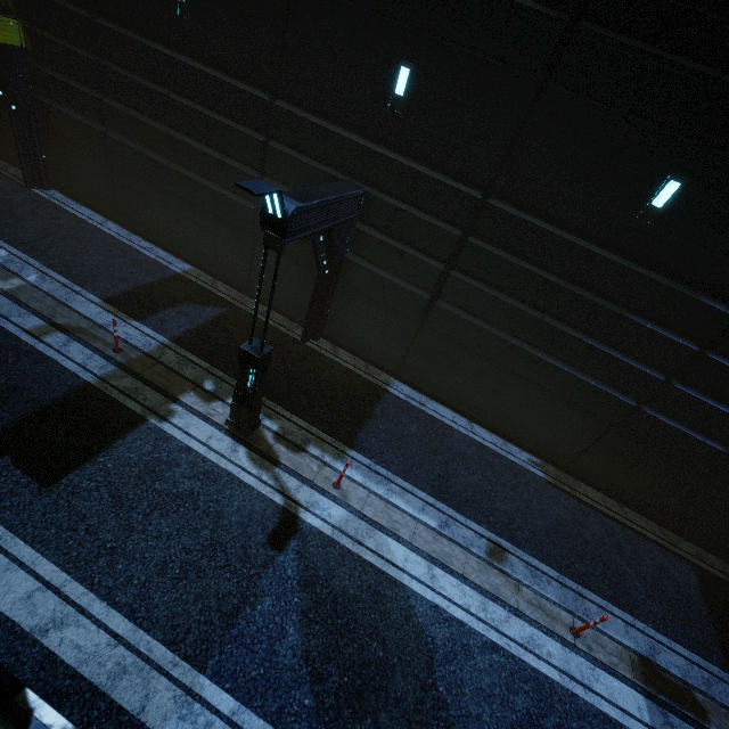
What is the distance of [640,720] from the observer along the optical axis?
6.72m

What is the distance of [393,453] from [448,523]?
6.90ft

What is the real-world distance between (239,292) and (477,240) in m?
8.21

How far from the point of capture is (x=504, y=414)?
11258mm

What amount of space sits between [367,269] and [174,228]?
7.47 meters

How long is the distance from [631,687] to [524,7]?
43.1ft

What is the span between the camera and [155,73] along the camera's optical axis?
10172 mm

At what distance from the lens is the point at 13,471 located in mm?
6480

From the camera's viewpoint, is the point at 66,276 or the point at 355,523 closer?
the point at 355,523

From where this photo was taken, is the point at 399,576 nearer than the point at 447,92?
Yes

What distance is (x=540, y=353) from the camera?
9.77m

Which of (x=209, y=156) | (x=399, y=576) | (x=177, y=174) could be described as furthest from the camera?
(x=177, y=174)

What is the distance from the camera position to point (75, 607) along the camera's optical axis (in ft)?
17.7

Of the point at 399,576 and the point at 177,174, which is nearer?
the point at 399,576

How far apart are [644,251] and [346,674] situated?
10.0 metres

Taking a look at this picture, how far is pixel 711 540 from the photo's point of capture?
10578 mm

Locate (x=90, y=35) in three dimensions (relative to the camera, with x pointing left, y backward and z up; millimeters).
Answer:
(7839, -10430, 9403)

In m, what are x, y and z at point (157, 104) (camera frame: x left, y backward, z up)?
(6.01, -10.59, 7.56)

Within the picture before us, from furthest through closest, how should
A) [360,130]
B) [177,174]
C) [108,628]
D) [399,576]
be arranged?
[177,174], [360,130], [399,576], [108,628]

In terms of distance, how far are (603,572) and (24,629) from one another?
11332 millimetres

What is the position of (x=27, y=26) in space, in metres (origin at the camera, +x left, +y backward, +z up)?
(10.23, -11.08, 10.26)

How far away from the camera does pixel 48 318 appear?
30.5 ft

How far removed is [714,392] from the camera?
28.0ft
